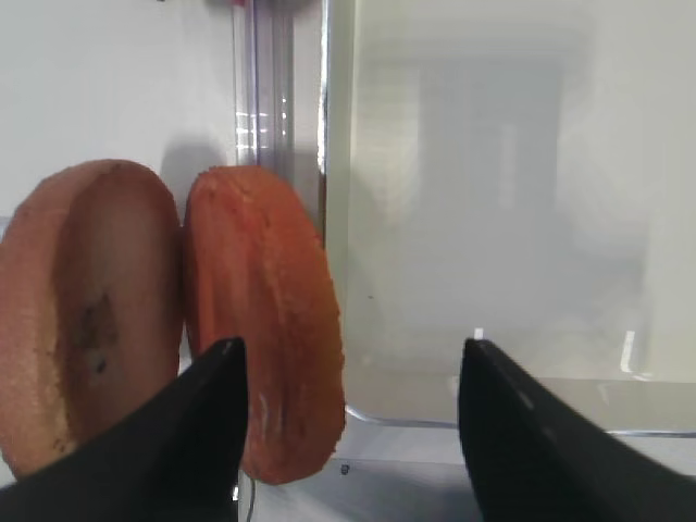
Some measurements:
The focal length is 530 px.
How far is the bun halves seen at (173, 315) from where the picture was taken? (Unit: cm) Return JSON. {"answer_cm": 18.9}
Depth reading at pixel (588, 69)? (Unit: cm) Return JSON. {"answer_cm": 19.6}
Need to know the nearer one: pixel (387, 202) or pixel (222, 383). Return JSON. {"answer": "pixel (222, 383)"}
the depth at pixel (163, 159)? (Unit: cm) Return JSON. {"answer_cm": 20.8}
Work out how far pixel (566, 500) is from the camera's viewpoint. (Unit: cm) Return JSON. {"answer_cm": 6.6}
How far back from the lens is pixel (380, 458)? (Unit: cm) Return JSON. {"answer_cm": 23.9}
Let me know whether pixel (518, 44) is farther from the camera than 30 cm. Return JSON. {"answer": false}
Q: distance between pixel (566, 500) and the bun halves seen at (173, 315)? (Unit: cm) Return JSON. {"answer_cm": 15.2}
